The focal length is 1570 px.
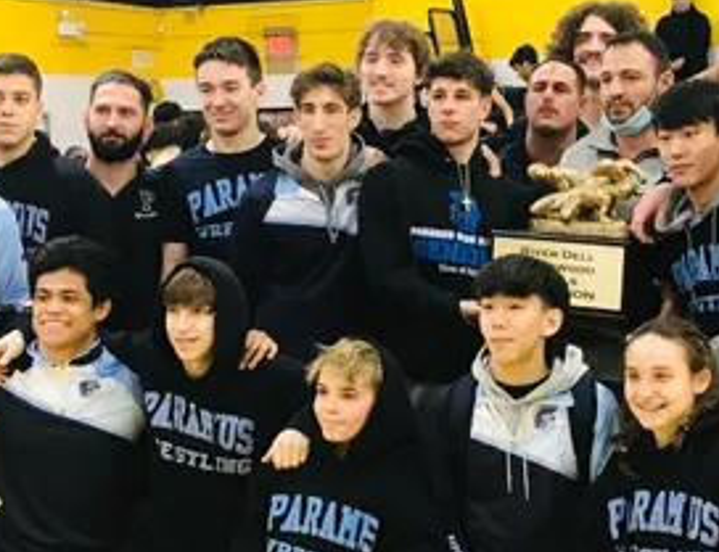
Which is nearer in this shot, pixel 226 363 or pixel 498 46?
pixel 226 363

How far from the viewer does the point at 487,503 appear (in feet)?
12.3

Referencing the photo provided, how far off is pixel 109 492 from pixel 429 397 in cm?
88

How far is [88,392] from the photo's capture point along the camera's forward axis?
4139 millimetres

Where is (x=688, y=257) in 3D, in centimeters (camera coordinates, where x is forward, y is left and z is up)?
(388, -82, 5)

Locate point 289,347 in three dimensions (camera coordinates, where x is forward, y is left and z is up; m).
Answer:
(4.39, 0.20, -0.20)

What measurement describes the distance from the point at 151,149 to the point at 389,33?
2009mm

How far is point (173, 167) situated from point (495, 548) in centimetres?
170

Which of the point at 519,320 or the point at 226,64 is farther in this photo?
the point at 226,64

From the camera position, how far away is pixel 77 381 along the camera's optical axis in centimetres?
414

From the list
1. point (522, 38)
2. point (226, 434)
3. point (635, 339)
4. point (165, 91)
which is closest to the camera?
point (635, 339)

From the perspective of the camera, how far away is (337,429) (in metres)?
3.73

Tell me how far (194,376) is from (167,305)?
20 cm

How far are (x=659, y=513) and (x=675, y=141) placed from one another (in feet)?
2.95

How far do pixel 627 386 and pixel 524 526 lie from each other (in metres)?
0.49

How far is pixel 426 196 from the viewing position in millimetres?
4238

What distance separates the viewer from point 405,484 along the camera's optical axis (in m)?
3.77

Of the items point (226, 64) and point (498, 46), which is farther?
point (498, 46)

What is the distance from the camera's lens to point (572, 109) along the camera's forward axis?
4.53 m

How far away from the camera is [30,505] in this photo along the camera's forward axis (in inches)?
162

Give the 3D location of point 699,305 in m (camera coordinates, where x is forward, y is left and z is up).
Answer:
(3.88, -0.85, -0.07)

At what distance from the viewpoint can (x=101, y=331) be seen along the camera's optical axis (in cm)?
436

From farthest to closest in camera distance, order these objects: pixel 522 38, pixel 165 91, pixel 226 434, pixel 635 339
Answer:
pixel 165 91, pixel 522 38, pixel 226 434, pixel 635 339
